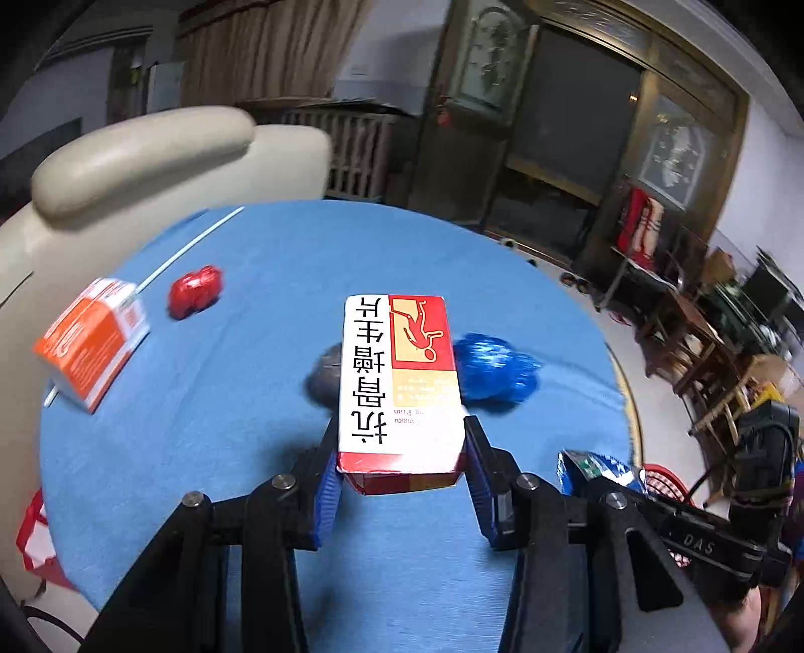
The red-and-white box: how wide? 4.5 cm
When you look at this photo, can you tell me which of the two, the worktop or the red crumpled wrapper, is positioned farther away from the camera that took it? The red crumpled wrapper
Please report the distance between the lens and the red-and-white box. 11.3 cm
